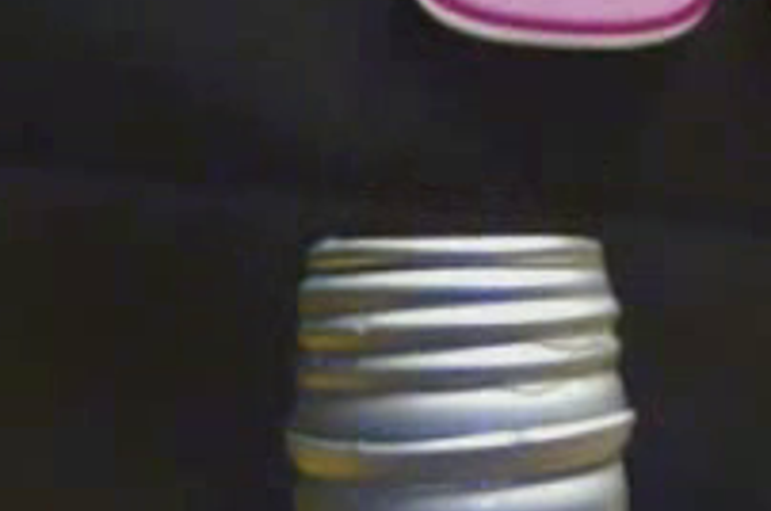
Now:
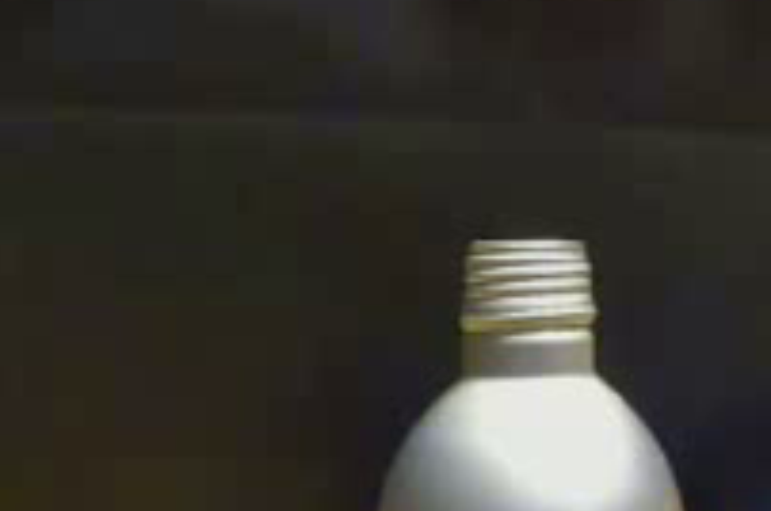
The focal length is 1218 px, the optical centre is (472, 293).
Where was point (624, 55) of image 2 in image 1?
[610, 125]
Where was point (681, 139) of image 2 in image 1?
[672, 231]
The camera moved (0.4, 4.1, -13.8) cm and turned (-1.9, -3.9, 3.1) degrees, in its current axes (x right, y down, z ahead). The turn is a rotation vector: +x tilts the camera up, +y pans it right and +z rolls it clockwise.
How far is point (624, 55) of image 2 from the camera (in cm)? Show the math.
Same point in image 1: (610, 125)
Lens distortion: too large to triangulate
Estimated depth ≈ 57.4 cm
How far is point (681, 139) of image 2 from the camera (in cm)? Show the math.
Same point in image 1: (672, 231)
Lens distortion: too large to triangulate
Estimated depth ≈ 59.2 cm
